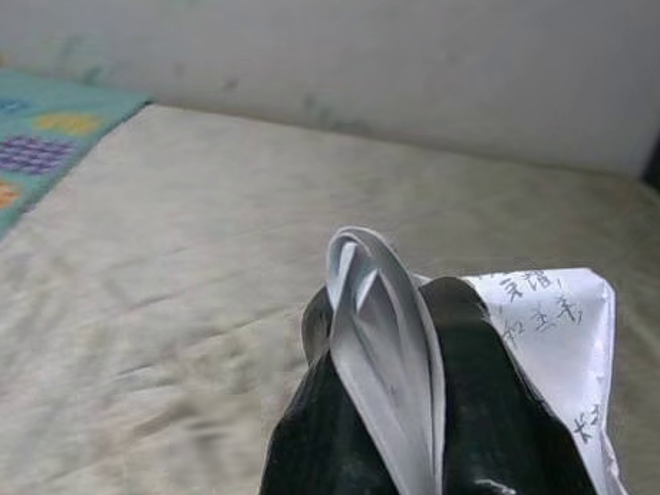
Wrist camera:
I want the one farther from the camera, the white folded paper @ x=547, y=345 or pixel x=92, y=333.
[A] pixel x=92, y=333
[B] the white folded paper @ x=547, y=345
Answer: A
Estimate the distance between the camera and pixel x=121, y=386.
[A] 34.8 cm
[B] 58.8 cm
Answer: B
In this picture, how far from the camera is pixel x=247, y=195?
[A] 98.1 cm
[B] 209.4 cm
[C] 46.0 cm
Answer: A
From where this photo was taken, how far away is pixel x=396, y=376?
[A] 3.5 cm
[B] 6.4 cm
[C] 11.8 cm
Answer: B
Find the distance between the white folded paper @ x=547, y=345 and pixel x=72, y=258.
[A] 75.6 cm
[B] 47.2 cm
Answer: A
What's the depth of pixel x=72, y=258 in this frame?
[A] 34.2 cm
[B] 51.1 cm
[C] 76.5 cm
[D] 22.9 cm
Answer: C
How far off is pixel x=75, y=455 from whoever took this picture?
[A] 51.1 cm
[B] 84.1 cm
Answer: A
